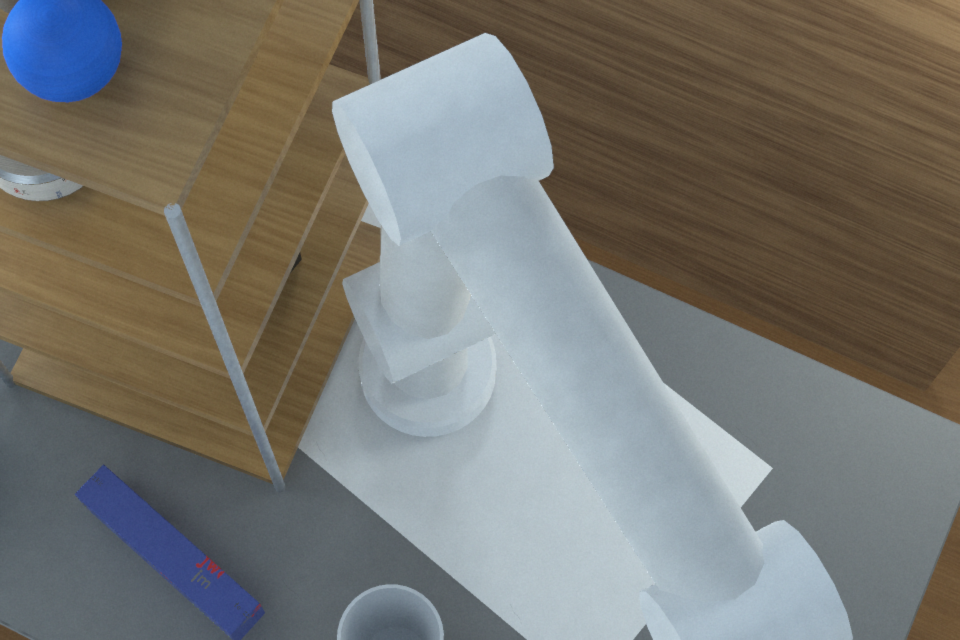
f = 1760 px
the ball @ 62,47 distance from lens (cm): 98
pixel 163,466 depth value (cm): 159
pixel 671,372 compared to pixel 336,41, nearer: pixel 336,41
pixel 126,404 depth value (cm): 160
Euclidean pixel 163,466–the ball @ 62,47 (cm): 68
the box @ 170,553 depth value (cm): 152
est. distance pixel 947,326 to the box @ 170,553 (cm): 111
